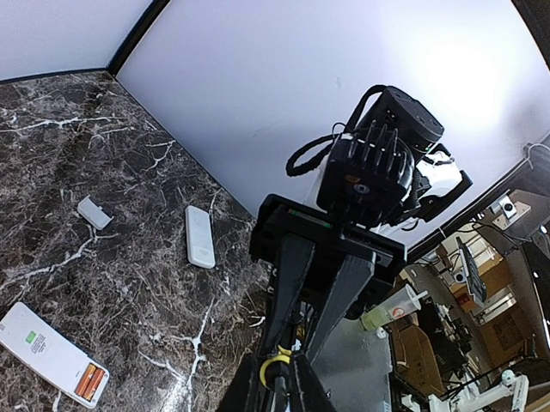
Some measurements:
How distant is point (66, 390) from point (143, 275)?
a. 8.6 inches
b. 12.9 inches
a
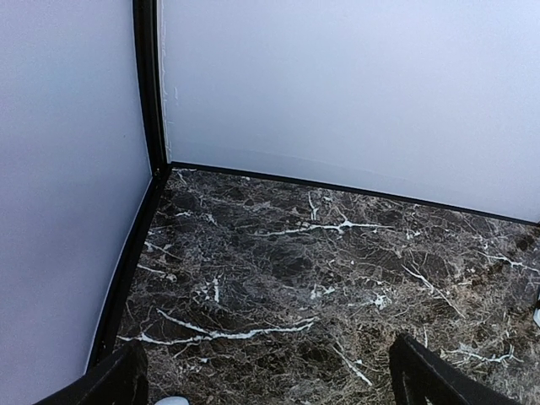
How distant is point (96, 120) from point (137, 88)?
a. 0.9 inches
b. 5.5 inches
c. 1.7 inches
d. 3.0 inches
b
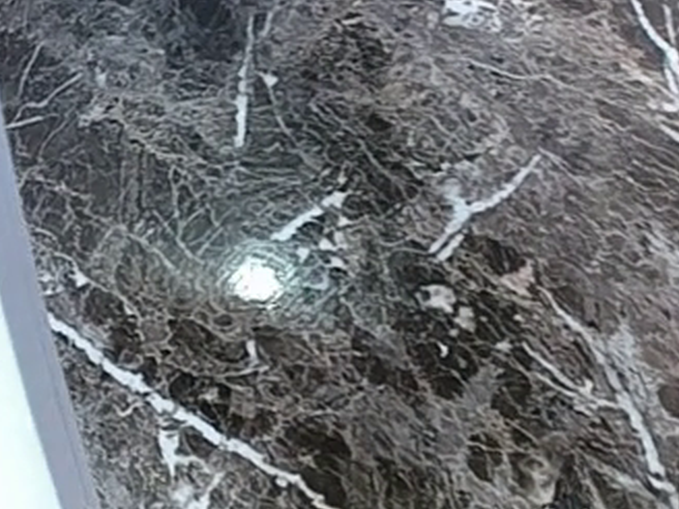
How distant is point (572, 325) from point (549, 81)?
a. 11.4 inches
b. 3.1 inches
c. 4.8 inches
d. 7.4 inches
c
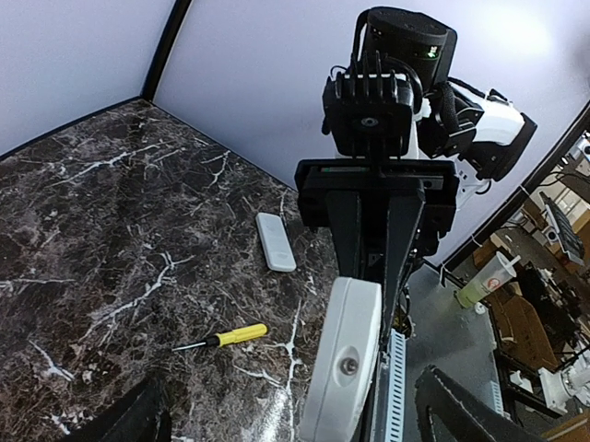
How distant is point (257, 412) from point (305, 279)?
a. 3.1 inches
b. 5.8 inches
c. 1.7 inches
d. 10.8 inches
d
